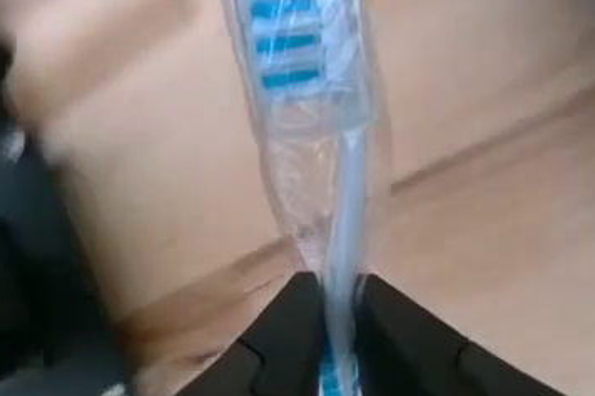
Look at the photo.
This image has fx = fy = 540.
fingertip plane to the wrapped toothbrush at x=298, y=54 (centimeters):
1.6
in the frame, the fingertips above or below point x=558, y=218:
below
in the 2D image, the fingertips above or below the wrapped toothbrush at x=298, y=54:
below
